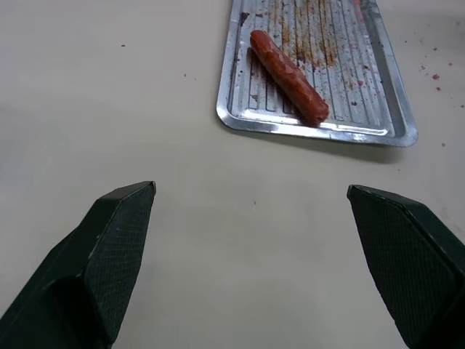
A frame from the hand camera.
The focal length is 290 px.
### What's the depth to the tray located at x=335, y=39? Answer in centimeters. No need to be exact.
24

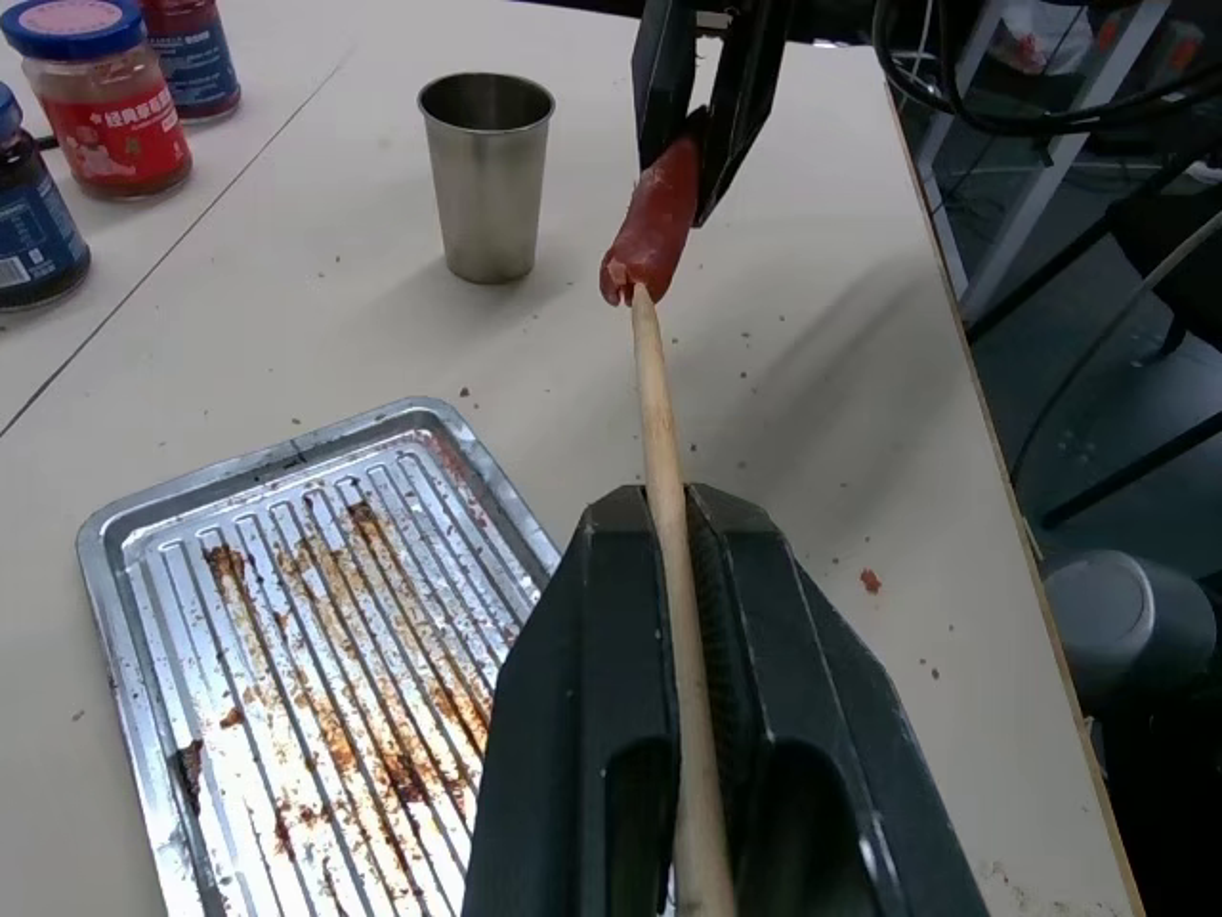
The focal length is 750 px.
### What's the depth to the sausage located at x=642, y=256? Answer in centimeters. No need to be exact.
15

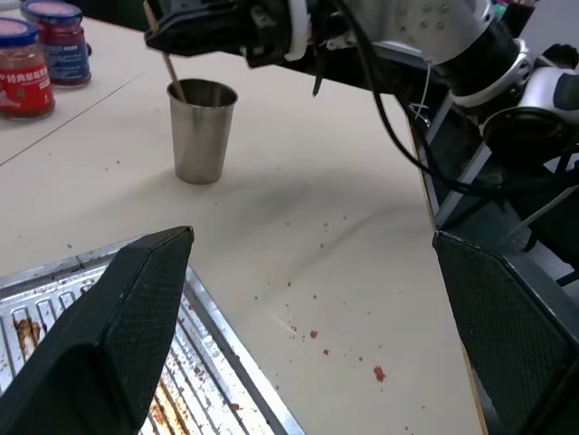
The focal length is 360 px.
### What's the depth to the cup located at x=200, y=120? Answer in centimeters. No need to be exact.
30

